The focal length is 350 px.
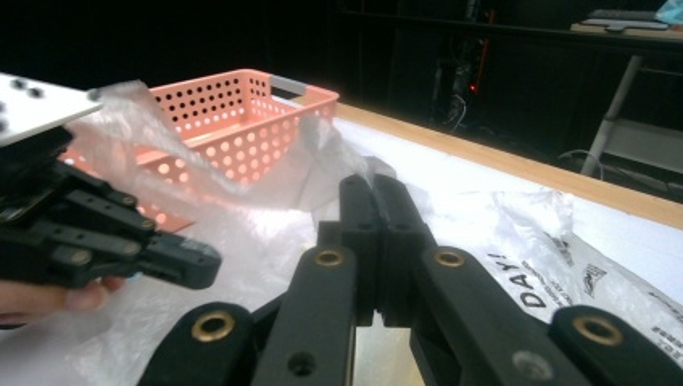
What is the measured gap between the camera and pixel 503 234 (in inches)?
11.87

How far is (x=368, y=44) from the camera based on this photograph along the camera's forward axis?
141.2 cm

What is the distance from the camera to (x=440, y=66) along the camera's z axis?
6.096ft

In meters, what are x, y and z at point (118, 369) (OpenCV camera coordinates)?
(-0.140, 0.111, 0.219)

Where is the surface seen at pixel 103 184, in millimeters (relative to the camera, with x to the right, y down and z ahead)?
(-142, -5, 209)

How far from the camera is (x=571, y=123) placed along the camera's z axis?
150.8 centimetres

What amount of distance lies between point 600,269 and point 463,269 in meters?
0.27

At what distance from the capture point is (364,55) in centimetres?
144.1

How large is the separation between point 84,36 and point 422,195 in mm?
943

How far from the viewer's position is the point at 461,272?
0.07m

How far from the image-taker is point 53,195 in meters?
0.18

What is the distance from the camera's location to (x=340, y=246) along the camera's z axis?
0.07 metres

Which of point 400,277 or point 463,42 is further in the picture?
point 463,42

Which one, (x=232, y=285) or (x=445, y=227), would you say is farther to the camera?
(x=445, y=227)

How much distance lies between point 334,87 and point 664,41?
1.10 m

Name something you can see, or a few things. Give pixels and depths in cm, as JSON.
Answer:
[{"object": "bag", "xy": [516, 242], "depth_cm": 29.3}]

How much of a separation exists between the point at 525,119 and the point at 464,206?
1.62 meters

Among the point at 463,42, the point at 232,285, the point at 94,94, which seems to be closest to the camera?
the point at 94,94
